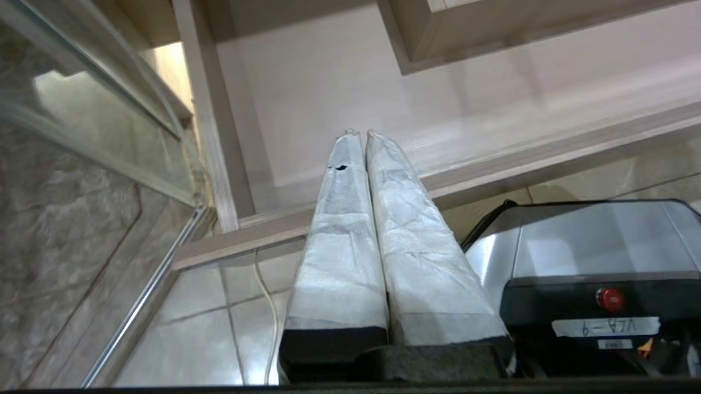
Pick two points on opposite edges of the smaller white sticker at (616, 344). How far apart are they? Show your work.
Actual span ≈ 4.2 cm
Edge pixels: (598, 345), (631, 344)
Apparent span = sqrt((631 - 598)^2 + (345 - 344)^2) = 33 px
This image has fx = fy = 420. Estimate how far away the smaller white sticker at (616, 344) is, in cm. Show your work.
Distance = focal length * actual span / apparent span = 420 * 4.2 / 33 = 53.5 cm
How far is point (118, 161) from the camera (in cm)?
47.4
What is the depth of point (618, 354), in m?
0.513
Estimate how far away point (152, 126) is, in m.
0.637
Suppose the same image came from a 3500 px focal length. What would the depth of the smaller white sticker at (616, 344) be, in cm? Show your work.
Distance = focal length * actual span / apparent span = 3500 * 4.2 / 33 = 445.5 cm
